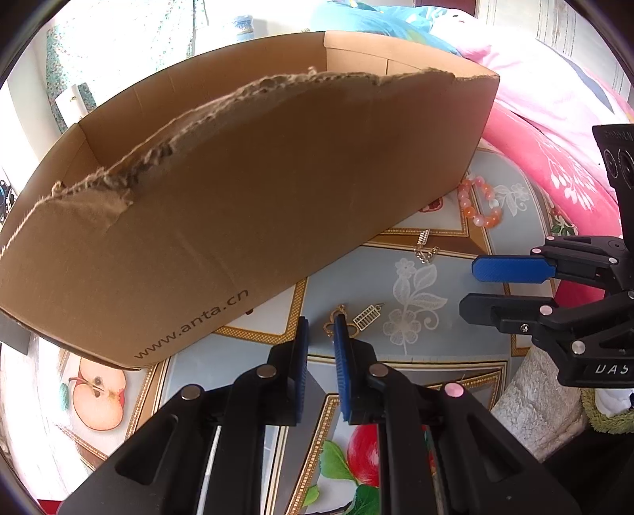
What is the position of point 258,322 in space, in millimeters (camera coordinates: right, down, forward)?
(-34, 32, 134)

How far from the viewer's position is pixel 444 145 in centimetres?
12.0

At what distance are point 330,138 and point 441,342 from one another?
0.398 feet

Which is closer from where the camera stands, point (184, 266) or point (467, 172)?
point (184, 266)

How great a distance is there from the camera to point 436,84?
0.249 ft

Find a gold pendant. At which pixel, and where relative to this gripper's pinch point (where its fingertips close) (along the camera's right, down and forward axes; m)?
[358, 319], offset (0.024, -0.005, 0.004)

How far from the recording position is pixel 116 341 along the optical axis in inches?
3.22

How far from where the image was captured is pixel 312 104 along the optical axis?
6.0 centimetres

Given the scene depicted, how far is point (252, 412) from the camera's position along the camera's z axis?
2.42 inches

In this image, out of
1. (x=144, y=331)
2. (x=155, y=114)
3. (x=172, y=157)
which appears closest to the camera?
(x=172, y=157)

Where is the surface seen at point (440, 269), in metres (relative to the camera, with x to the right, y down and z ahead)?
(0.082, 0.001, 0.149)

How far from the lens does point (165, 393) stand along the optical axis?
0.110 meters

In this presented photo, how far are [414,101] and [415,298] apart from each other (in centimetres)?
10.8

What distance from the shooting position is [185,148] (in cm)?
4.9

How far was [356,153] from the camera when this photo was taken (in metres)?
0.088

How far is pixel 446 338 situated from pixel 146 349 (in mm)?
169

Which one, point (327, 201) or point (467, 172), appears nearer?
point (327, 201)

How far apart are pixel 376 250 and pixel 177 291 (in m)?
0.120
